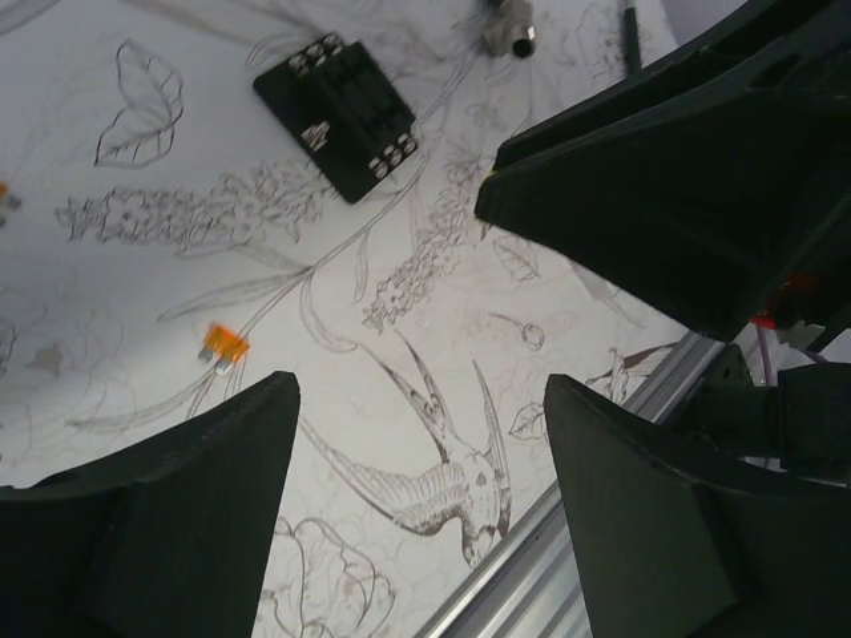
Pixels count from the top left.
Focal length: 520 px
gripper approach offset of the black fuse box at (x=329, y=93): 19.9 cm
measured fingertip distance to the small orange blade fuse at (x=222, y=344): 14.4 cm
side shift to align with the black fuse box: 4.8 cm left
